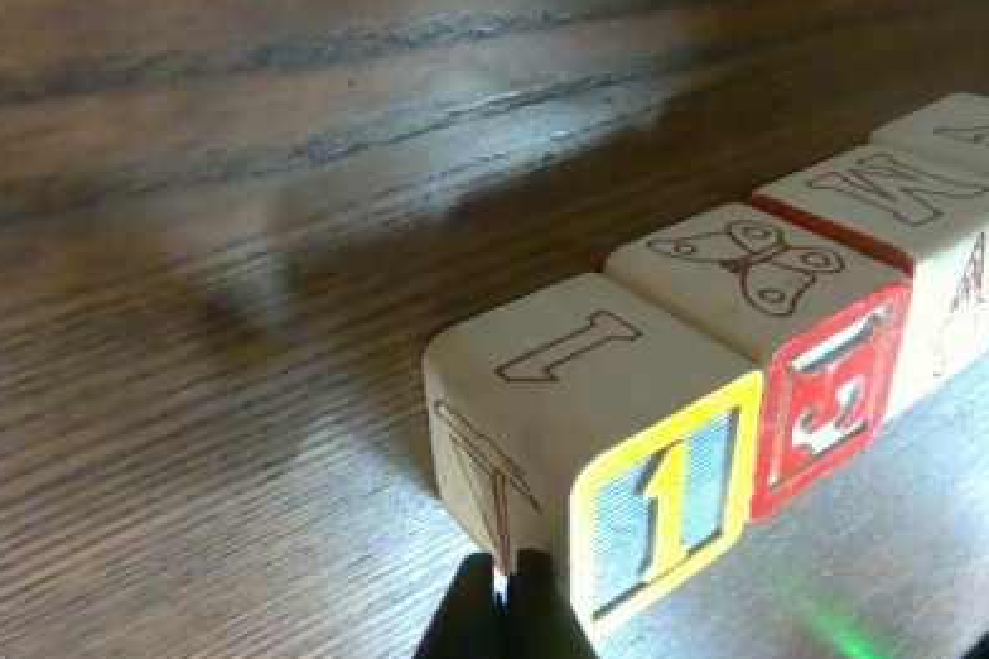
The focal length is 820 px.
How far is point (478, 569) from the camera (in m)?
0.088
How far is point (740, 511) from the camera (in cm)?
10.8
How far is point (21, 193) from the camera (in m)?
0.072
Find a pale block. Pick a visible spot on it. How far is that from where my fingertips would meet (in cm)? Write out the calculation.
Where the fingertips would meet: at (503, 596), depth ≈ 9.5 cm
Pale block: at (591, 402), depth ≈ 9.2 cm
Forward = object depth − fingertip depth = 9.2 − 9.5 = -0.3 cm
Right of the fingertips ≈ 1.0 cm
Down from the fingertips ≈ -2.3 cm
Distance = √(forward² + right² + down²) = √((-0.3)² + 1.0² + (-2.3)²) = 2.5 cm
